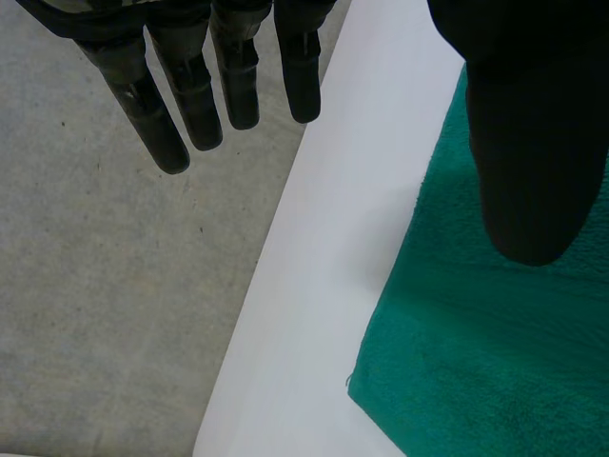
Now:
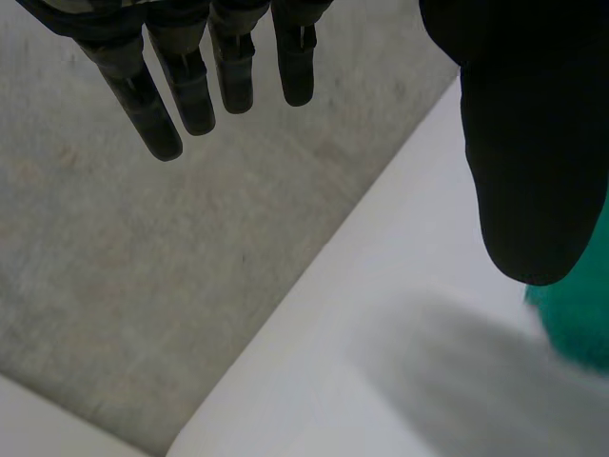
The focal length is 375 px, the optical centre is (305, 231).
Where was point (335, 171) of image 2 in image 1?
[269, 104]
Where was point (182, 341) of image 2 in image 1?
[165, 339]
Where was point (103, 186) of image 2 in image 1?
[5, 197]
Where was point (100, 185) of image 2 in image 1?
[1, 196]
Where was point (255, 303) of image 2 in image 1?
[231, 272]
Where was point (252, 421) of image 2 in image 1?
[266, 390]
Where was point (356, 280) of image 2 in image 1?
[328, 200]
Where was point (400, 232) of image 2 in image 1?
[358, 131]
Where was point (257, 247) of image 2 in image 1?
[212, 211]
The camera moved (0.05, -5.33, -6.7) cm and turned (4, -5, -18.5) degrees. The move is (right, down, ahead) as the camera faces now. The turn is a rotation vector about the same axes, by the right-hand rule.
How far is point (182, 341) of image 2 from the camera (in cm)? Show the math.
In image 1: (165, 339)
Lens distortion: small
With the camera's turn undone = (165, 339) rotated by (-4, 5, 18.5) degrees = (168, 319)
Shift in y = 319 - 341 = -22 px
Pixels from centre = 319 - 231 = 88 px
Depth = (focal length × move down - pixels from centre × move ahead) / shift = (375 × (-5.33) - 88 × (-6.7)) / (-22) = (-1998.75 - (-589.6)) / (-22) = -1409.15 / (-22) = 64.1 cm
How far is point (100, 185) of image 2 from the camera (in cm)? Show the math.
In image 1: (1, 196)
Lens distortion: small
With the camera's turn undone = (1, 196) rotated by (-4, 5, 18.5) degrees = (75, 140)
Shift in y = 140 - 185 = -45 px
Pixels from centre = 140 - 231 = -91 px
Depth = (focal length × move down - pixels from centre × move ahead) / shift = (375 × (-5.33) - (-91) × (-6.7)) / (-45) = (-1998.75 - 609.7) / (-45) = -2608.45 / (-45) = 58.0 cm
